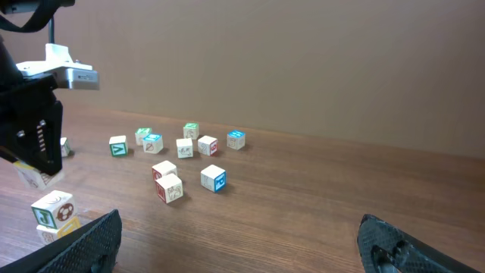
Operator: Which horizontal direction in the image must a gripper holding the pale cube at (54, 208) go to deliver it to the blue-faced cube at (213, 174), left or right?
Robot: right
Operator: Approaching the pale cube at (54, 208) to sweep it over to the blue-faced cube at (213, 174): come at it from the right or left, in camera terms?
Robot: left
